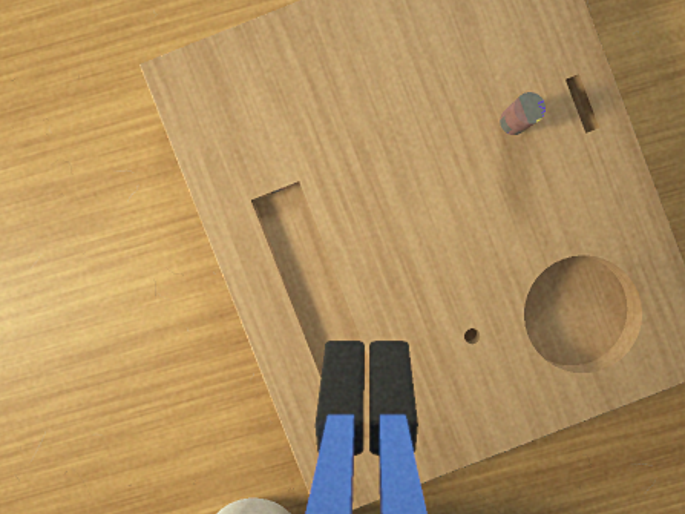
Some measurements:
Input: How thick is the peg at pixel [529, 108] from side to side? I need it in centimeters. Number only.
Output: 1.0
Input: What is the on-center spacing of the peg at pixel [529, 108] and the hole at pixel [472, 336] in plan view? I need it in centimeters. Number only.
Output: 7.8
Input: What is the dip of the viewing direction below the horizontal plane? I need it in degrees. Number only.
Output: 85
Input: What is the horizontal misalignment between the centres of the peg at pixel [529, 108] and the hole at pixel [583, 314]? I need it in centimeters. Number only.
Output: 7.4
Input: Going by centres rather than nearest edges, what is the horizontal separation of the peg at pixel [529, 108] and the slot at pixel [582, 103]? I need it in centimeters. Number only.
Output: 2.5
